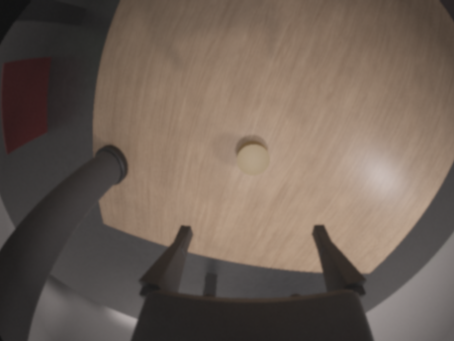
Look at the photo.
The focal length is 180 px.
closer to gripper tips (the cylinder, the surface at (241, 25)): cylinder
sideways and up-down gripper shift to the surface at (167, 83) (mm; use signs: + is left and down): (142, -122)
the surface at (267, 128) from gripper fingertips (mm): 223
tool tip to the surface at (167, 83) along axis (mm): 206
